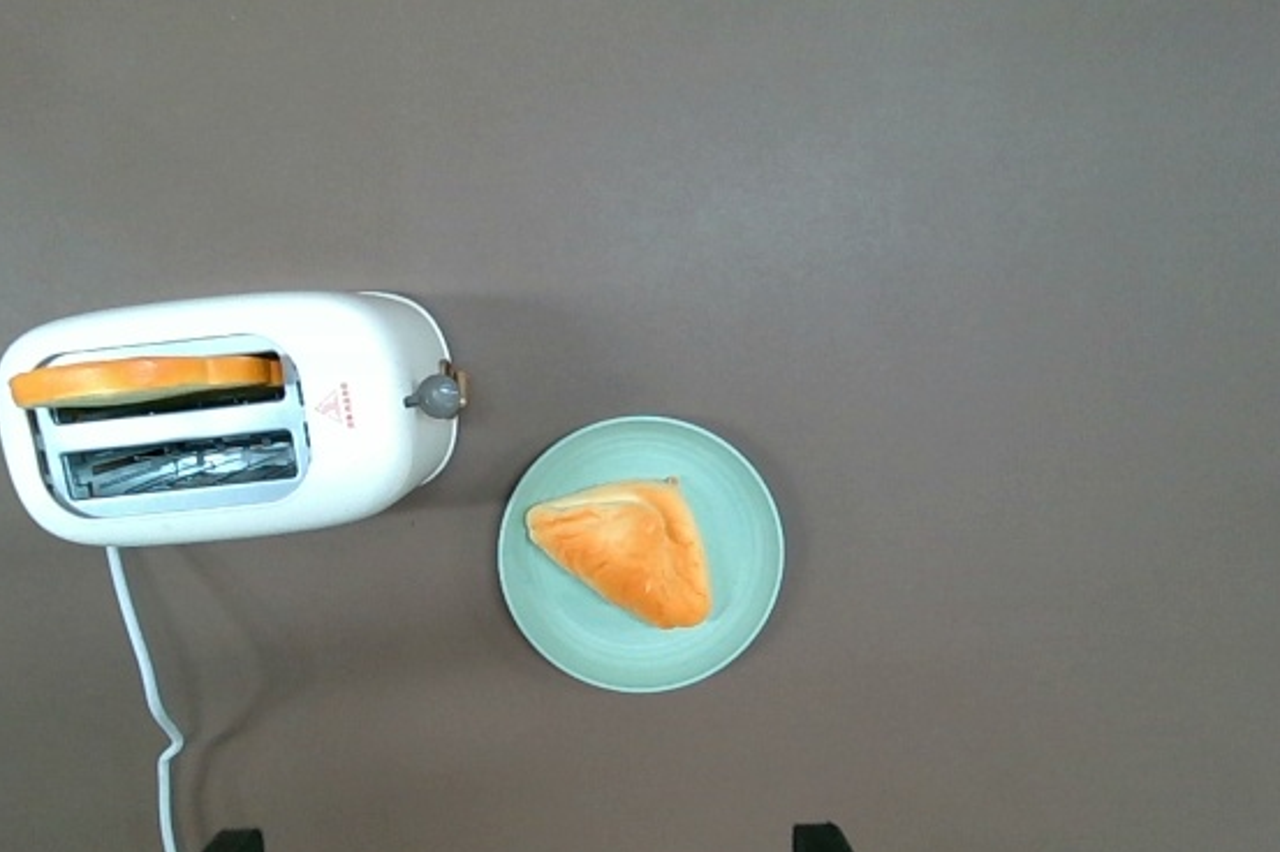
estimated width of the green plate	200 mm
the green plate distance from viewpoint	650 mm
